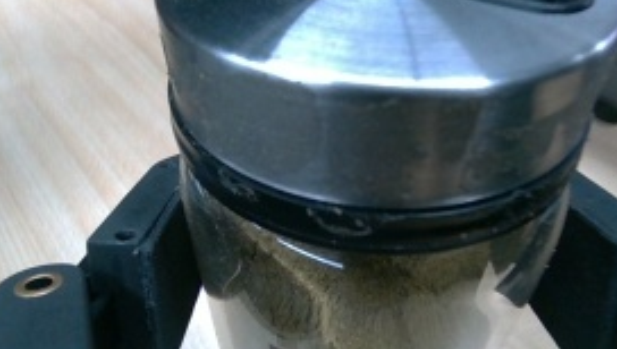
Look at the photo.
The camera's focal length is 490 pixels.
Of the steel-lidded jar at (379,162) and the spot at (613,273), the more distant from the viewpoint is the spot at (613,273).
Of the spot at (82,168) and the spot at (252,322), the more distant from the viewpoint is the spot at (82,168).
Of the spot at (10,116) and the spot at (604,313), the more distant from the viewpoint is the spot at (10,116).
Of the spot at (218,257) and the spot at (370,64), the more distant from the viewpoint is the spot at (218,257).
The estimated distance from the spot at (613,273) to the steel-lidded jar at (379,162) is 0.045 m.
